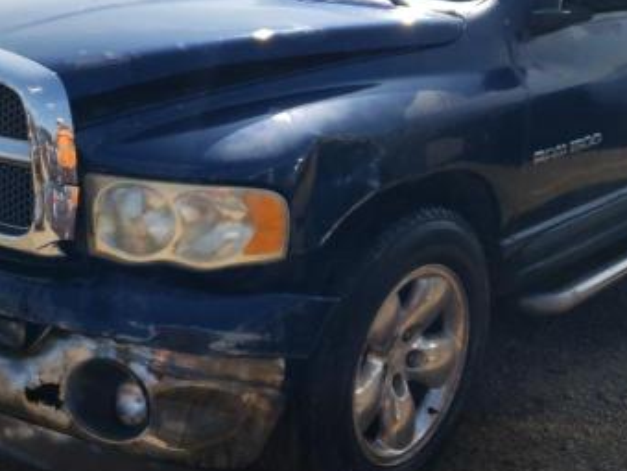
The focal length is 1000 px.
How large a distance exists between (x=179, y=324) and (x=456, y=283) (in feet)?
3.35

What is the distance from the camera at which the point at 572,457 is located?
11.0 ft

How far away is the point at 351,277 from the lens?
8.28 ft

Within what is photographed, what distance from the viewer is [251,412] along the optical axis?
2397mm

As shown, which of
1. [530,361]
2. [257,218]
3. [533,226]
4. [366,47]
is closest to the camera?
[257,218]

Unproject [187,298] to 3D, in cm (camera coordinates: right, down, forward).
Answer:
(-29, 14, 231)

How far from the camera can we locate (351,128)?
8.25 ft

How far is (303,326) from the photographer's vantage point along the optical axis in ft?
7.86

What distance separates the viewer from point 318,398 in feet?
8.18

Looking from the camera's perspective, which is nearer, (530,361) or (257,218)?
(257,218)

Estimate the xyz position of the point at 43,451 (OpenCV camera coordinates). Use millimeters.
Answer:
(-650, 518, 2459)

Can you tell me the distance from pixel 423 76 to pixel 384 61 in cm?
12

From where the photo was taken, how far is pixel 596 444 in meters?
3.47

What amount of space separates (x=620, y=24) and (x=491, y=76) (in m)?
0.91

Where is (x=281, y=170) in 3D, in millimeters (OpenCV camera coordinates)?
(-75, -150, 2326)

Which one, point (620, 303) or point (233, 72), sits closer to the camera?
point (233, 72)

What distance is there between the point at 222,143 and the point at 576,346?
8.03ft

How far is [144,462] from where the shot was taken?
7.88 feet

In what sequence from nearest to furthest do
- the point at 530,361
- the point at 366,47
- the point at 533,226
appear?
the point at 366,47
the point at 533,226
the point at 530,361

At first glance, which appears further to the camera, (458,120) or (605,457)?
(605,457)

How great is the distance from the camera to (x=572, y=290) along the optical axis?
358 cm

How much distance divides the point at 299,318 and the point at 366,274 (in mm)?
249

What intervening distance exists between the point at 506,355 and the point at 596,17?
1.43 metres
